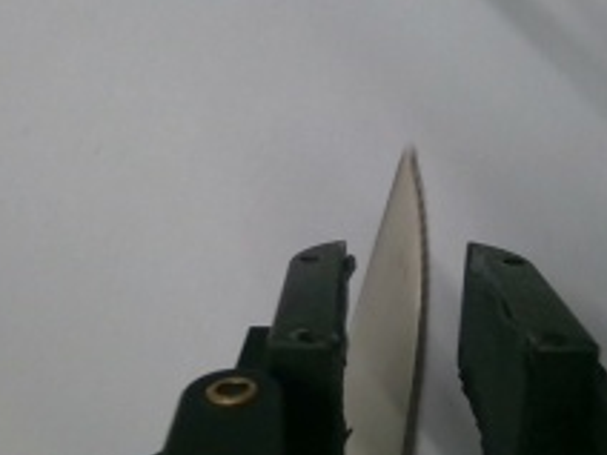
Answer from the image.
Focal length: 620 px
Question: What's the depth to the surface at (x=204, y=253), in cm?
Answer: Maybe 14.6 centimeters.

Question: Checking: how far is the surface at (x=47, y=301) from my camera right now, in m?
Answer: Looks like 0.151 meters.

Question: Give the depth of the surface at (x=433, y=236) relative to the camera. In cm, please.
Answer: About 13.5 centimeters from the camera.

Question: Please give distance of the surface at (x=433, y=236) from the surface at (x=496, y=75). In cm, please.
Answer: ~4.2 centimeters

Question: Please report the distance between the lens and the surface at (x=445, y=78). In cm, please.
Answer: Close to 14.8 centimeters.

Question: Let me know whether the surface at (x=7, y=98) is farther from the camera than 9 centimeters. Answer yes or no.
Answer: Yes.

